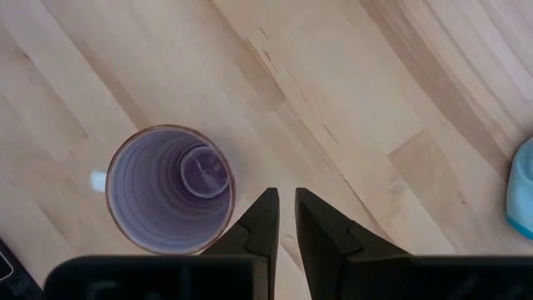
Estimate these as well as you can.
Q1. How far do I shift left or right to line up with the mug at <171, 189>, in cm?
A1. 9.6 centimetres left

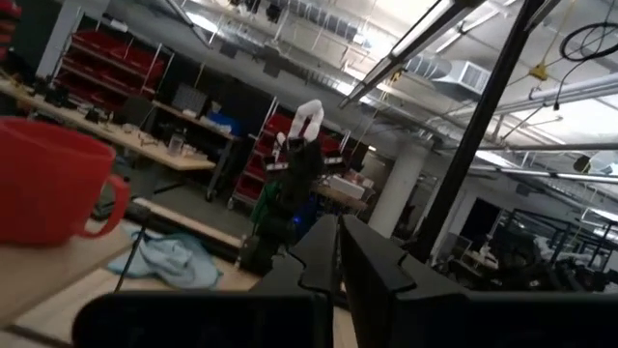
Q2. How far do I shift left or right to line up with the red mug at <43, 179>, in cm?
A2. 22.2 centimetres left

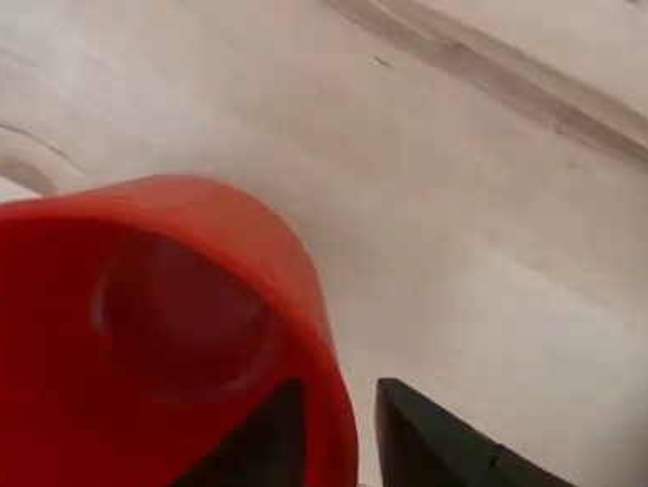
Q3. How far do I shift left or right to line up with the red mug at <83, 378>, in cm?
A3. 7.1 centimetres left

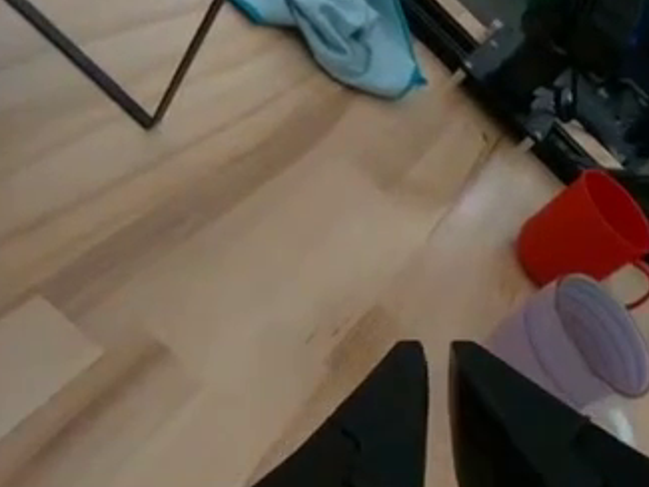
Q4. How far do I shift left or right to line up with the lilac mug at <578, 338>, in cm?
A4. 10.8 centimetres right

